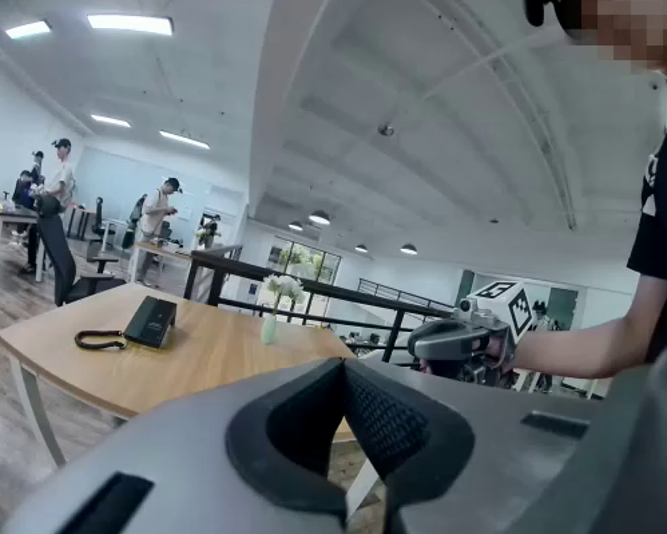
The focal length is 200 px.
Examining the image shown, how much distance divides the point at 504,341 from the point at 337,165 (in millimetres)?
4802

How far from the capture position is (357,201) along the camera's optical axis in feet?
18.247

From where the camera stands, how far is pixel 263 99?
1203 mm

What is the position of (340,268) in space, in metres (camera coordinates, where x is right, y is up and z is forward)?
(0.224, -0.047, 6.817)

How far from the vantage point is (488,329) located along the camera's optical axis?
22.3 cm

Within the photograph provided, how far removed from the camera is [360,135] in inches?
129.48

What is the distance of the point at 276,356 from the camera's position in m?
0.720

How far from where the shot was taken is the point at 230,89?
2.628 m

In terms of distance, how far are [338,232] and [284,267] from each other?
215.9cm

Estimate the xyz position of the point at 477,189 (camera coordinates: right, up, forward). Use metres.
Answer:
(2.998, 1.613, 3.475)

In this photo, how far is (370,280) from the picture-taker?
6832 millimetres

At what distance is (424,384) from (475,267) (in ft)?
22.825

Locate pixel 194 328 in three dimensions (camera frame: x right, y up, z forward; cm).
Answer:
(-54.8, -24.4, 69.4)

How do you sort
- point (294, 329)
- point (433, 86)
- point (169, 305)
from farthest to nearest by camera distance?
point (433, 86)
point (294, 329)
point (169, 305)

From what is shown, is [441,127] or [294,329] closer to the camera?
[294,329]

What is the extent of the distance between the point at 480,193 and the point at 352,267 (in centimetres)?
444.1

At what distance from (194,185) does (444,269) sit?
7.735 meters

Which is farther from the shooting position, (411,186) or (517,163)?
(411,186)

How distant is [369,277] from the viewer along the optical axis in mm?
6842

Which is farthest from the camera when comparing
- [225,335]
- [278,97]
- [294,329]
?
[278,97]

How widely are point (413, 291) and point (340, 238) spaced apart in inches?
120.12

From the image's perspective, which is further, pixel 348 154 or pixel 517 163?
pixel 348 154

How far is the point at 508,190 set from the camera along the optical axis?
121.50 inches
